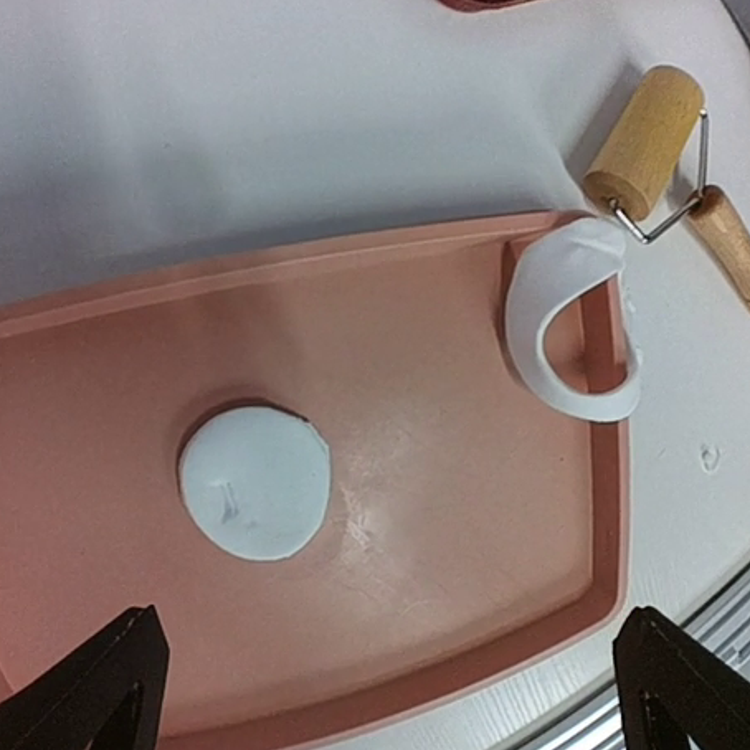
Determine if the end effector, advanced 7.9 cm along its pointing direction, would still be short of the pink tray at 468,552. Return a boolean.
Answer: True
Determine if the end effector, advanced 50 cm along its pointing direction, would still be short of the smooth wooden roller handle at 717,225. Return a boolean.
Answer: False
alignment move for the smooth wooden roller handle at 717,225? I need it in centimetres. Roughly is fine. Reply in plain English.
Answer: 19 cm to the right and 3 cm up, then it's aligned.
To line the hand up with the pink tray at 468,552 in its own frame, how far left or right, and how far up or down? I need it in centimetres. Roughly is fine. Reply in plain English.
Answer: The in-plane displacement from the gripper axis to the pink tray at 468,552 amounts to 3 cm to the right and 11 cm down.
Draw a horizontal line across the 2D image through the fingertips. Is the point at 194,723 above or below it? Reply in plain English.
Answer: The point at 194,723 appears below the fingertips in the 2D image.
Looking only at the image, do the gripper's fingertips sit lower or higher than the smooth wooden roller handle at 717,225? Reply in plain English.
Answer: In the image, the gripper's fingertips appear lower than the smooth wooden roller handle at 717,225.
